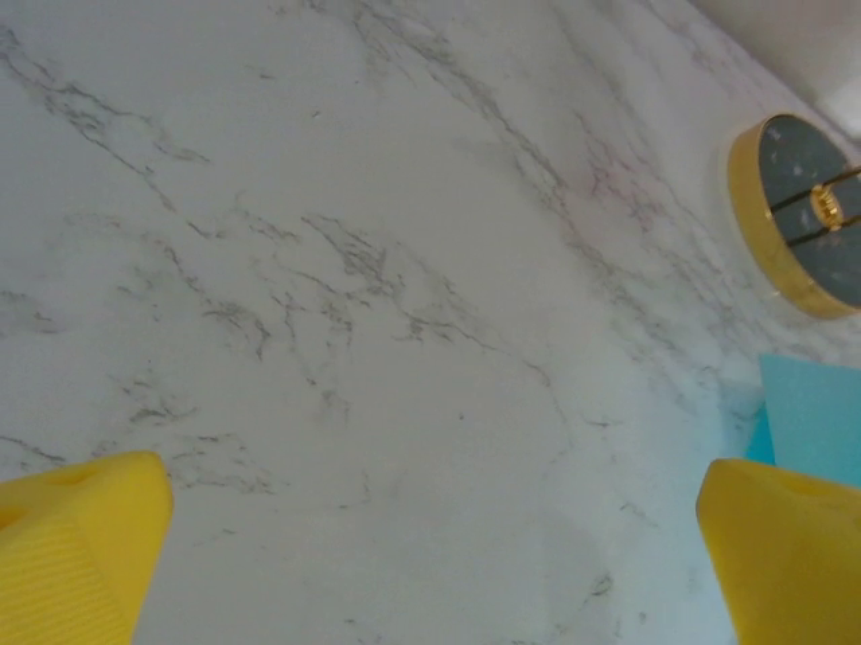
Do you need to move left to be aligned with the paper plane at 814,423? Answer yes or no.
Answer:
No.
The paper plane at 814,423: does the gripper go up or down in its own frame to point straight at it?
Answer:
Go down.
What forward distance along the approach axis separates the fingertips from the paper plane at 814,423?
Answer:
Roughly 13.0cm ahead of the tips.
